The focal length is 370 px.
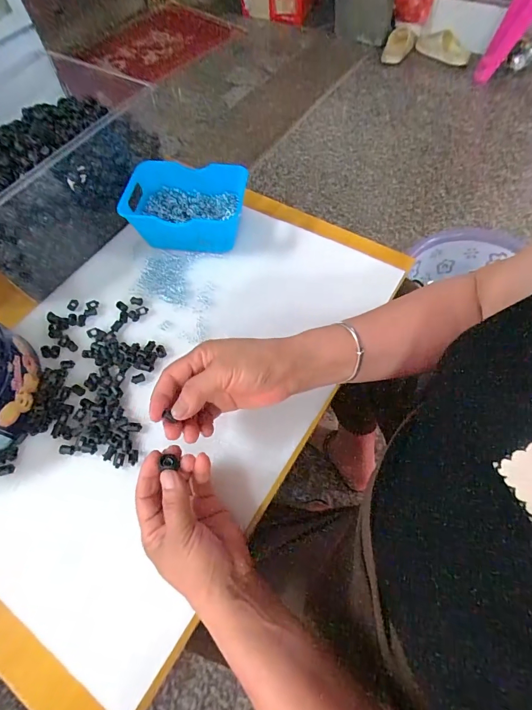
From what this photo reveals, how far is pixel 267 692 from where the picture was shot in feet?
0.83

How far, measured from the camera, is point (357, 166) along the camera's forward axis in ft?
4.08

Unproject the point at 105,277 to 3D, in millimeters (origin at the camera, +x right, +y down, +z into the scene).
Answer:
(-210, -102, 478)

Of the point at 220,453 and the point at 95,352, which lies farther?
the point at 95,352

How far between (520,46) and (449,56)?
25.2cm

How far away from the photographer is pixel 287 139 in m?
1.31

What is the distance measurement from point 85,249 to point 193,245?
14.2 cm

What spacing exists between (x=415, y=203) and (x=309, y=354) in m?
1.11

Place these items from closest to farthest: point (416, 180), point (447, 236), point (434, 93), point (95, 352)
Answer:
point (95, 352) < point (447, 236) < point (416, 180) < point (434, 93)

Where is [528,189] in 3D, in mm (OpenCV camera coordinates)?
(858, -541, 1197)

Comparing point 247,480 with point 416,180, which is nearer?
point 247,480

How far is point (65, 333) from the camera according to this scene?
0.44 metres

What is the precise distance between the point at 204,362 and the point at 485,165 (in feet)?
4.55

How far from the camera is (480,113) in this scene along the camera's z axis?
1322 mm

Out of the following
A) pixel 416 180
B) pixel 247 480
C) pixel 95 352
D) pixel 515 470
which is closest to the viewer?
pixel 515 470

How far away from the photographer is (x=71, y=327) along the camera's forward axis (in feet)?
1.46

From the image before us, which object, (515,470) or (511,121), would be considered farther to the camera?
(511,121)

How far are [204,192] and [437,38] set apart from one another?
1.49 metres

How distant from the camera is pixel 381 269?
46.4 cm

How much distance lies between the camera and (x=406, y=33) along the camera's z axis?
54.23 inches

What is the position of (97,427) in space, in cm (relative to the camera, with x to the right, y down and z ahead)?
(-17.7, 7.6, 38.4)

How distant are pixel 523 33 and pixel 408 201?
2.723 feet

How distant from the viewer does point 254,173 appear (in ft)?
4.01
